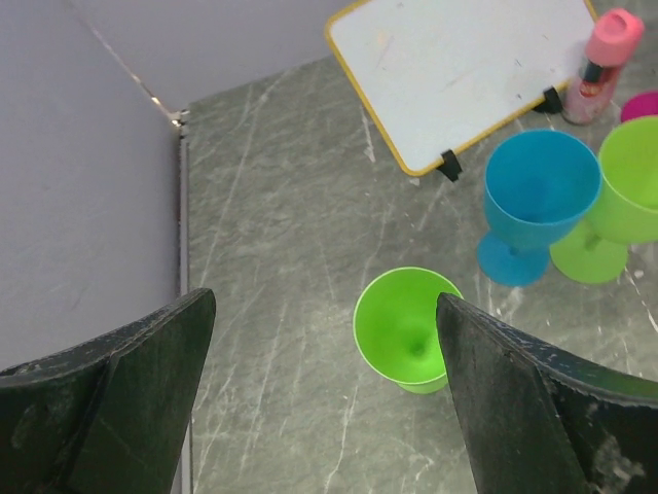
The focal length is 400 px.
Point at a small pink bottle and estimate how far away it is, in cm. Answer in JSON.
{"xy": [615, 38], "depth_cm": 38.3}
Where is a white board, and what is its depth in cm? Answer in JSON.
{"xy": [442, 71], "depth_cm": 47.7}
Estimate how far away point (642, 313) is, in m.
0.396
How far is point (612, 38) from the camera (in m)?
0.385
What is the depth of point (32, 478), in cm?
6.3
